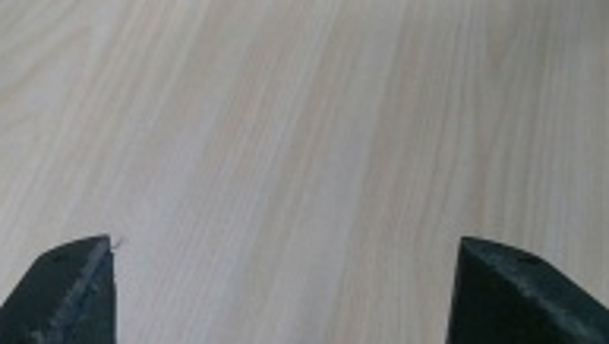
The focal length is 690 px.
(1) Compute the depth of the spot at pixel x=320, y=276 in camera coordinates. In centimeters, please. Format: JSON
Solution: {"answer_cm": 21.1}
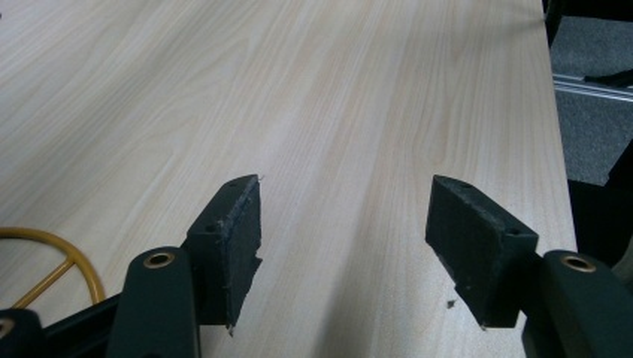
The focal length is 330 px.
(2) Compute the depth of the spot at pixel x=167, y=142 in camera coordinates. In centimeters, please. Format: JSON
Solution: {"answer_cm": 21.0}
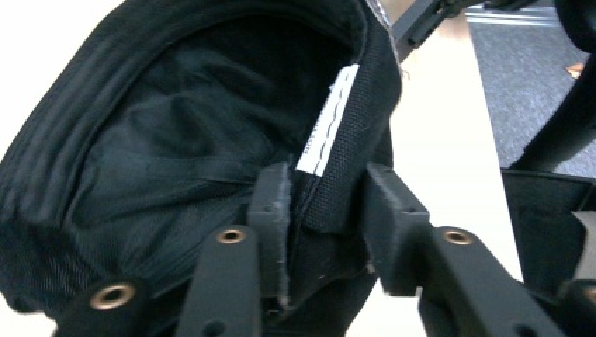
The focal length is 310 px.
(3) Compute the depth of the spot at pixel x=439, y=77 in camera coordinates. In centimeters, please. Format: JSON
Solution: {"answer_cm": 22.1}
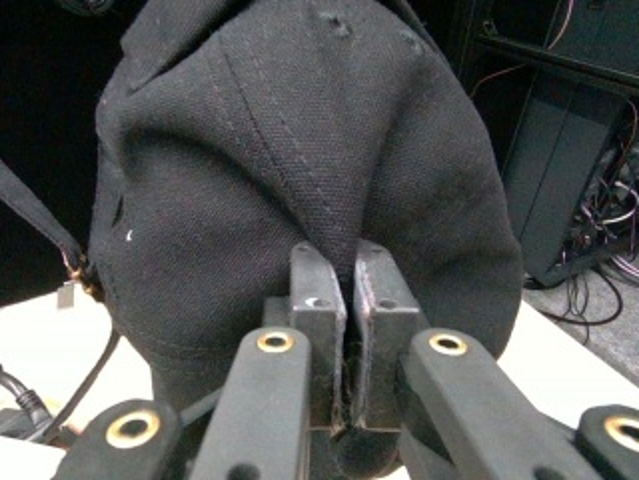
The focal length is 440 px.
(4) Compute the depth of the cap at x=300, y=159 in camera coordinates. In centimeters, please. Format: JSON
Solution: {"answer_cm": 9.5}
